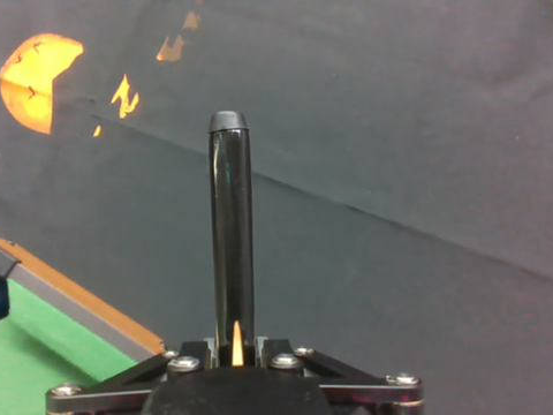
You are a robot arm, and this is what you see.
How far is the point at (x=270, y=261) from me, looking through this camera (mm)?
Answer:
378 millimeters
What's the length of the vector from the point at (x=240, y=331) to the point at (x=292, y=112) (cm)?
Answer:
27.6 centimeters
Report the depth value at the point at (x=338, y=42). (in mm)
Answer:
413 millimeters
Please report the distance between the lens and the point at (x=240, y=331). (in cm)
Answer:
14.7 centimeters
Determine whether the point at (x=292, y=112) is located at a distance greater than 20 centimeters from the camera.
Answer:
yes
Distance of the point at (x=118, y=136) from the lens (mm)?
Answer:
383 millimeters
